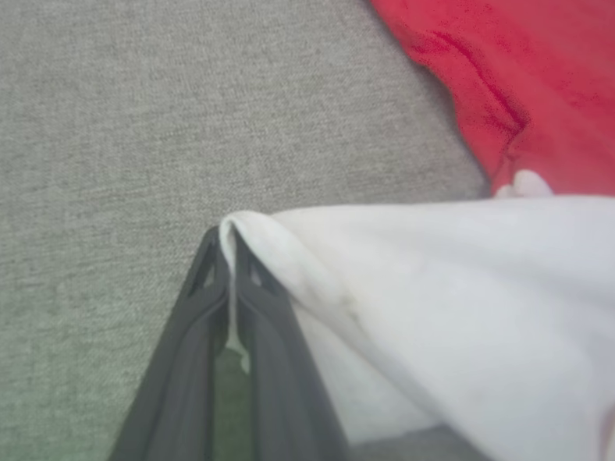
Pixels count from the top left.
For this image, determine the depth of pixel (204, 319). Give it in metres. 0.071 metres from the camera.
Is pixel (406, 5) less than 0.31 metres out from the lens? yes
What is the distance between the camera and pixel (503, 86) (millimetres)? 131 millimetres or so.
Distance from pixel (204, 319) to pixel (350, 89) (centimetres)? Looks like 9.4 centimetres.
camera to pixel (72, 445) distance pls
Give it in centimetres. Pixel (72, 445) sits about 8.0 centimetres away.
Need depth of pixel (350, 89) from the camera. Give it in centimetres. About 13.0 centimetres.
